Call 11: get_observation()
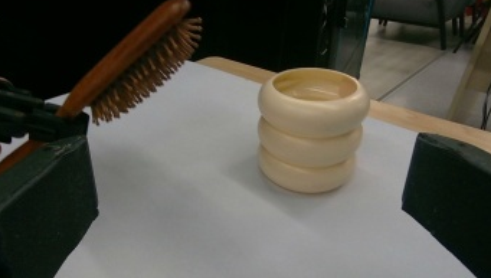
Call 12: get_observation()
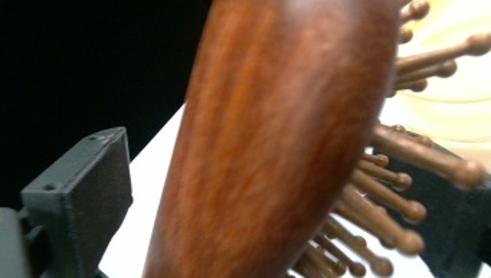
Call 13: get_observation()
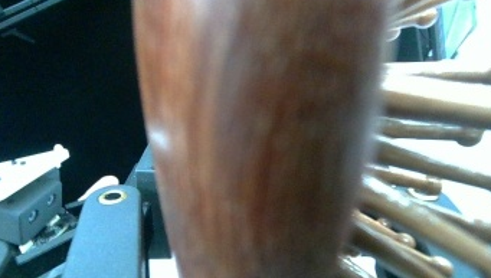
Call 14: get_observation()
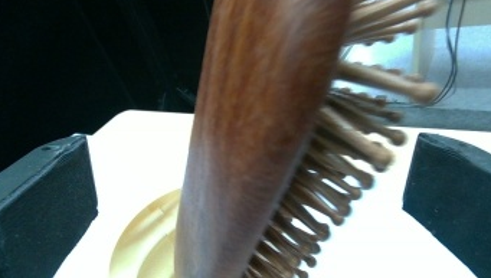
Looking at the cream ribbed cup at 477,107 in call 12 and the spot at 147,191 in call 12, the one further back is the spot at 147,191 in call 12.
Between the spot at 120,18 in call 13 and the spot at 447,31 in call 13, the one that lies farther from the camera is the spot at 447,31 in call 13.
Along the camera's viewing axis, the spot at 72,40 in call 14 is 1104 millimeters out.
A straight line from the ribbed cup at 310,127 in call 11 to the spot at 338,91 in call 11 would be 71 millimeters long.
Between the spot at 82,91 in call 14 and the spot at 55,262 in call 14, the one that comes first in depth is the spot at 55,262 in call 14.
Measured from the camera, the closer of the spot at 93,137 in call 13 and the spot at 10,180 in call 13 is the spot at 10,180 in call 13.
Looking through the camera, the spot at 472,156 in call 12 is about 203 millimeters away.
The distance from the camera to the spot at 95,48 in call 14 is 1171 millimeters.
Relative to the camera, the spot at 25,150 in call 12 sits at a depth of 1020 millimeters.
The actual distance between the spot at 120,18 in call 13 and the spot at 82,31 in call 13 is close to 133 millimeters.
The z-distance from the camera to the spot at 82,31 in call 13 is 1030 millimeters.
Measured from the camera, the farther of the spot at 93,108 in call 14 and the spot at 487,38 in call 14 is the spot at 487,38 in call 14.
